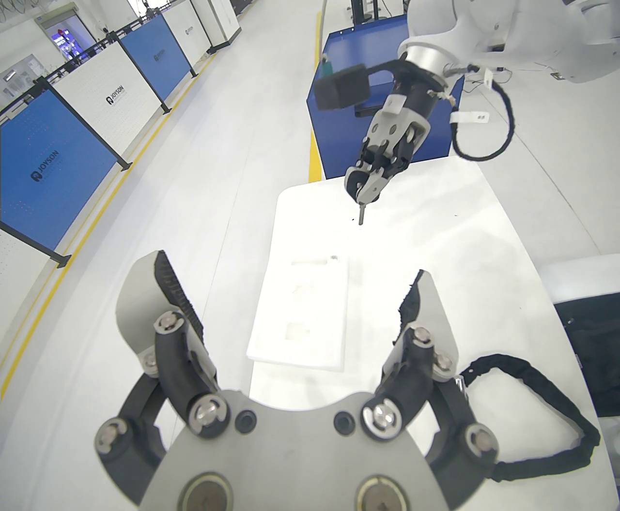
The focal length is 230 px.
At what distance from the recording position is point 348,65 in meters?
0.750

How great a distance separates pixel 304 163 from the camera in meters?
1.844

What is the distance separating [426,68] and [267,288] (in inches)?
18.69

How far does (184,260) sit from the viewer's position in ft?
5.433

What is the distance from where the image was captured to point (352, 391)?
0.429m

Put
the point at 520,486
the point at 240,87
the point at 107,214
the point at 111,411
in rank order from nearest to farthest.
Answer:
1. the point at 520,486
2. the point at 111,411
3. the point at 107,214
4. the point at 240,87

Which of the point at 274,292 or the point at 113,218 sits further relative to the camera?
the point at 113,218

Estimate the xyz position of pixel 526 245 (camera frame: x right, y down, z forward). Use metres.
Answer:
(1.097, -0.068, 1.041)

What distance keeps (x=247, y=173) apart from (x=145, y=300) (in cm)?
208.9

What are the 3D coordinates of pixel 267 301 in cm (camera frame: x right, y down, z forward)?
(-6.7, 9.9, 54.1)

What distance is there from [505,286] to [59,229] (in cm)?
332.5

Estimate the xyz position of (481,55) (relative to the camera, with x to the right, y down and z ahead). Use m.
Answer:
(0.226, -0.249, 0.256)

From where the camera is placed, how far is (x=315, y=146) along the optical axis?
75.74 inches

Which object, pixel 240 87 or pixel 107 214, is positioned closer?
pixel 107 214

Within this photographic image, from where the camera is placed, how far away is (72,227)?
233.0 cm

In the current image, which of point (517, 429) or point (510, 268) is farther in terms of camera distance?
point (510, 268)

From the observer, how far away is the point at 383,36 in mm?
806

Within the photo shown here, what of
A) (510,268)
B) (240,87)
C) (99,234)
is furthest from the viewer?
(240,87)

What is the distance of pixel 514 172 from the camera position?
1.258m

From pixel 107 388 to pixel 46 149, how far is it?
7.879 feet

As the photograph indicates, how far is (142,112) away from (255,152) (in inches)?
94.52

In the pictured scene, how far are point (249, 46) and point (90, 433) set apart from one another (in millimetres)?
5972

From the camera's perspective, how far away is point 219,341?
123.7 cm
